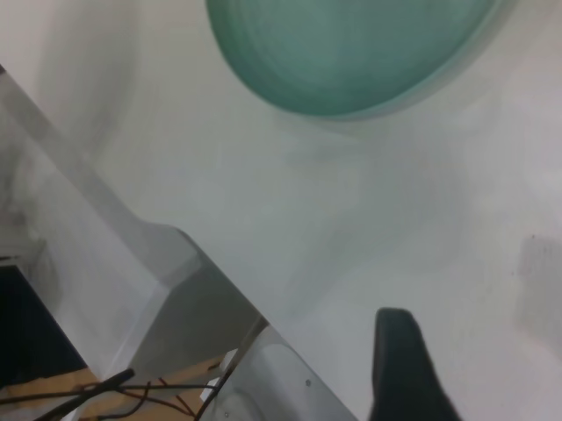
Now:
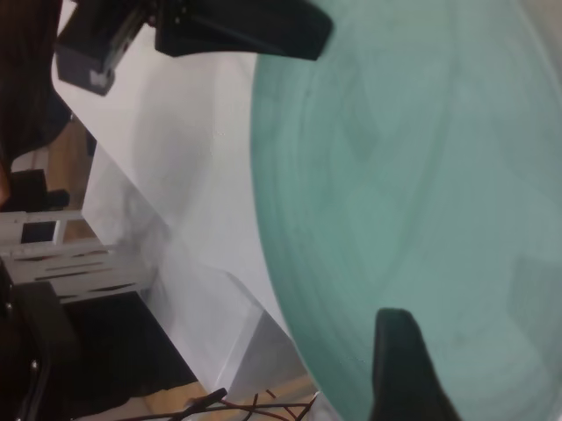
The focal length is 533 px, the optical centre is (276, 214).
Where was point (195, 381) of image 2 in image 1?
[84, 367]
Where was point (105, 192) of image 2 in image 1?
out of view
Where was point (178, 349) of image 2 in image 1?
[65, 331]
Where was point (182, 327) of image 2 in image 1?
[71, 307]
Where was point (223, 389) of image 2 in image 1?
[130, 370]
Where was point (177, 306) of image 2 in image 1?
[67, 284]
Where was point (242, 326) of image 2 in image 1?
[145, 306]
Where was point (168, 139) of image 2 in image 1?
[104, 70]
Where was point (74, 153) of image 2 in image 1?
out of view
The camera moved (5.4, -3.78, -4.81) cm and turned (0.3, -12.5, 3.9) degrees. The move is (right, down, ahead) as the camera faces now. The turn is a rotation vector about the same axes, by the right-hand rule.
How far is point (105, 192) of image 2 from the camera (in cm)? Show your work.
Same point in image 1: out of view, so can't triangulate
Estimated depth ≈ 136.9 cm
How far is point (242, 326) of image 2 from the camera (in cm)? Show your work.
Same point in image 1: (145, 306)
Lens distortion: small
Corrected for the turn = (145, 306) rotated by (-0.3, 12.5, -3.9) degrees = (270, 311)
Shift in x = 270 - 242 = 28 px
Pixels from centre = 270 - 276 = -6 px
Depth = (focal length · move right - pixels from centre · move ahead) / shift = (533 · 5.4 - (-6) · (-4.81)) / 28 = (2878.2 - 28.86) / 28 = 2849.34 / 28 = 101.8 cm
